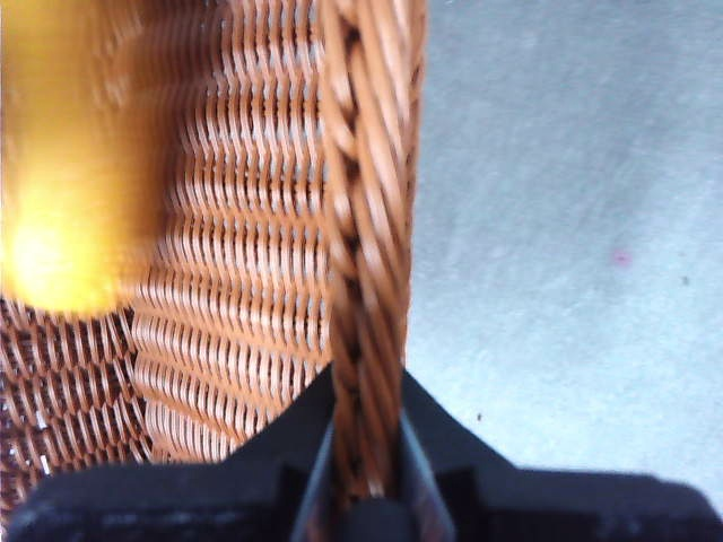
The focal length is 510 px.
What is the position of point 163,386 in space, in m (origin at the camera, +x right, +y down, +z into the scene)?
(-0.091, 0.051, 0.224)

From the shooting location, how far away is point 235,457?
0.080 metres

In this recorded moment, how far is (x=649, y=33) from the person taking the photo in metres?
0.289

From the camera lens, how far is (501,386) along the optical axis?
1.090 ft

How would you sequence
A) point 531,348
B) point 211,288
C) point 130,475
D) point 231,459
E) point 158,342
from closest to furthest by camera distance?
1. point 130,475
2. point 231,459
3. point 211,288
4. point 158,342
5. point 531,348

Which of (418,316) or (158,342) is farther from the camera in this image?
(418,316)

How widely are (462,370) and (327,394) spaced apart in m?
0.247

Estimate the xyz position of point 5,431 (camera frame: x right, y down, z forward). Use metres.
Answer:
(-0.164, 0.073, 0.229)

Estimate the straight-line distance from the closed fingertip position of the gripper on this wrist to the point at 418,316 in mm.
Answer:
209

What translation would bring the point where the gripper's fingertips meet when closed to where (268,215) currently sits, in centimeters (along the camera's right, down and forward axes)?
(-3.7, -4.6, 5.0)

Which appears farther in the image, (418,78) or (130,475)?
(418,78)

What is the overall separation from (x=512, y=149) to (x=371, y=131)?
24.7cm

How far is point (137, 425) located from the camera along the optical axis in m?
0.248

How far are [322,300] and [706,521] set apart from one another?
12.9 centimetres

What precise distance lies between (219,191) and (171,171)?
0.099 ft

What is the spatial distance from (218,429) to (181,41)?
0.154 metres

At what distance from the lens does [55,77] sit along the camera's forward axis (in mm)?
188

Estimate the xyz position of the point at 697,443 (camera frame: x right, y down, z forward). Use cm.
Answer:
(19.7, 10.5, 30.8)

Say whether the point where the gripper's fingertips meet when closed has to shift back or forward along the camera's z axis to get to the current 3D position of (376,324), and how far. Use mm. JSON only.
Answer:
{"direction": "back", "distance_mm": 41}

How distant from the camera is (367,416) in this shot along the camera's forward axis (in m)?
0.097

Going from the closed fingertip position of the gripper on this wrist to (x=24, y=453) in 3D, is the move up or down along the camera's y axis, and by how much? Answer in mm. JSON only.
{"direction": "down", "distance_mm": 58}

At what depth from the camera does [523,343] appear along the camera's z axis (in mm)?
326

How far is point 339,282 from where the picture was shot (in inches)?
3.72

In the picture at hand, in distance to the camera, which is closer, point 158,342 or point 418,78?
point 418,78

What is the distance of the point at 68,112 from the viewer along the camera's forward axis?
19.1 cm

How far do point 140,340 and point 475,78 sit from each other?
9.44 inches

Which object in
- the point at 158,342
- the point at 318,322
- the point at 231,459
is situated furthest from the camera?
the point at 158,342
